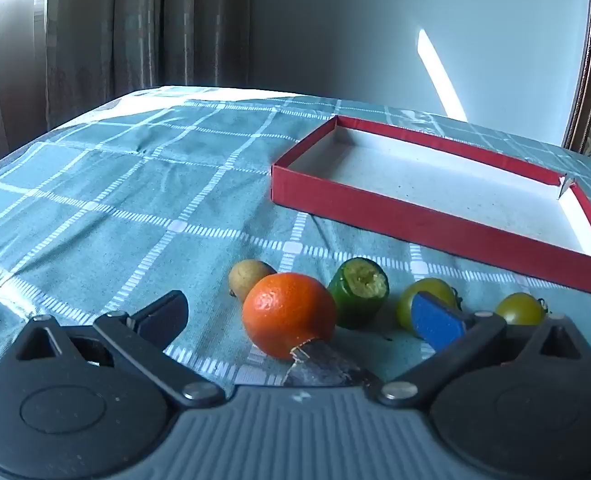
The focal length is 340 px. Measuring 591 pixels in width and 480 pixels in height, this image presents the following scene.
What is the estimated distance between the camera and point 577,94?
0.690m

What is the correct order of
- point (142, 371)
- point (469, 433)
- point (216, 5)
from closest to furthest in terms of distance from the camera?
point (469, 433) < point (142, 371) < point (216, 5)

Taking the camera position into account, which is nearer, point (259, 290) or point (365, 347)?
point (259, 290)

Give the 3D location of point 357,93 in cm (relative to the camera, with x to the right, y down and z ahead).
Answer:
(22.3, -52.8, 113.5)

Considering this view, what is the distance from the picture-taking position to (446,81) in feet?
3.171

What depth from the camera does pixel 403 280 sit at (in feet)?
0.717

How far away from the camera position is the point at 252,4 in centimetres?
108.6

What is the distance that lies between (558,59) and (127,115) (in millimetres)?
1206

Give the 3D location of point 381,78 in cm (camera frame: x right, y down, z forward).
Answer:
(30.3, -56.0, 106.8)

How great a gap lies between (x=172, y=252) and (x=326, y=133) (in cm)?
23.4

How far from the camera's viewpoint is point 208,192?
29.1 cm

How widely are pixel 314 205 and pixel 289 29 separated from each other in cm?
112.2

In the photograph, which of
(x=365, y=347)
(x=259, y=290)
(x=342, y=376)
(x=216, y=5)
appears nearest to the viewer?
(x=342, y=376)

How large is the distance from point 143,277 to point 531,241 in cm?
26.8

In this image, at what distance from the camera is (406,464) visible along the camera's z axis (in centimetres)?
4.4

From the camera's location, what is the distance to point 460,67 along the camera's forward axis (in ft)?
3.014

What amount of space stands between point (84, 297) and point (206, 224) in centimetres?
10.9

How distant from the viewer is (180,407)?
60 mm

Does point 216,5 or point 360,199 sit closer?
point 360,199

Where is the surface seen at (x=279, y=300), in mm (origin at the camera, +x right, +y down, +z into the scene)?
(-7, 27, 147)

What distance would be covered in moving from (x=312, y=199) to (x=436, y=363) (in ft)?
0.667

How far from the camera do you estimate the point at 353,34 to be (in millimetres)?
1018
